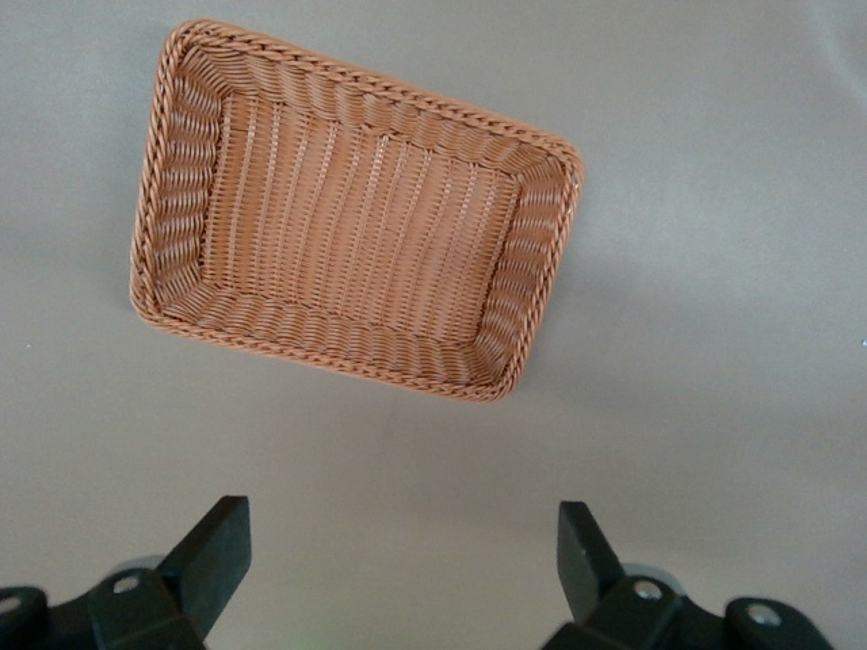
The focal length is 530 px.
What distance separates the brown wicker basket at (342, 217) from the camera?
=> It's roughly 0.485 m from the lens.
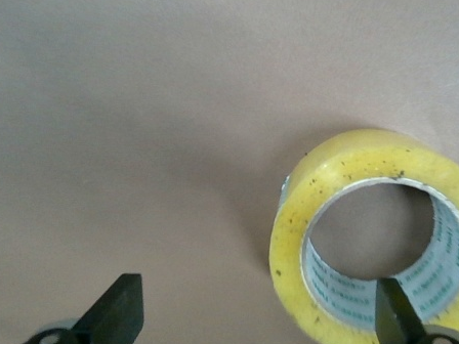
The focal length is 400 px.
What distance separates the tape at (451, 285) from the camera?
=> It's roughly 0.186 m from the lens.
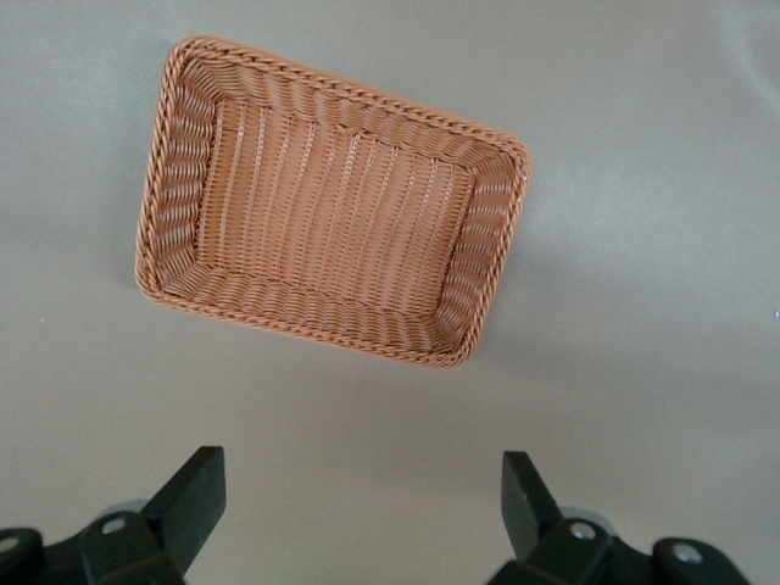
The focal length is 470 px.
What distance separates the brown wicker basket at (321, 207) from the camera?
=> It's roughly 0.499 m from the lens.
